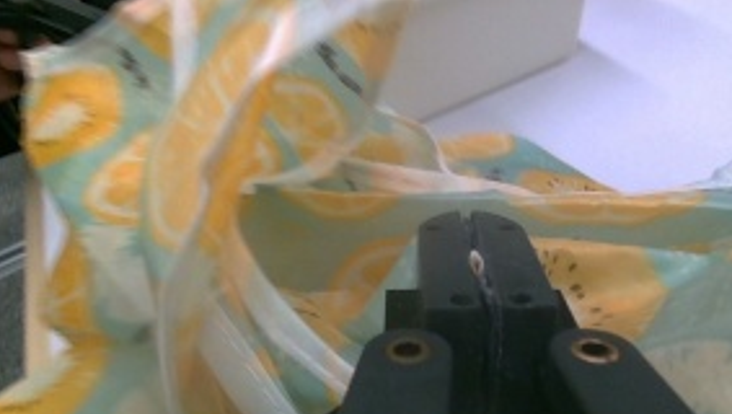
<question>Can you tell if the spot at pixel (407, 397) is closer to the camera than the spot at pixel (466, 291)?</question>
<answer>Yes</answer>
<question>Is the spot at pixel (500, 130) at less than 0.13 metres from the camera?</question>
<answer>No</answer>
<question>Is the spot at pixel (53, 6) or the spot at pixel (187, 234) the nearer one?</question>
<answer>The spot at pixel (187, 234)</answer>
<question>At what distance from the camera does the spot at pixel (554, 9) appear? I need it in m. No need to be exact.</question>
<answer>0.31 metres</answer>
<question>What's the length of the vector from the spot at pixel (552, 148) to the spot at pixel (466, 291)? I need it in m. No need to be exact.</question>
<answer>0.23 metres</answer>
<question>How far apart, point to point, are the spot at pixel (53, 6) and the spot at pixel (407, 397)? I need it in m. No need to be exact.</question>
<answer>0.27 metres</answer>
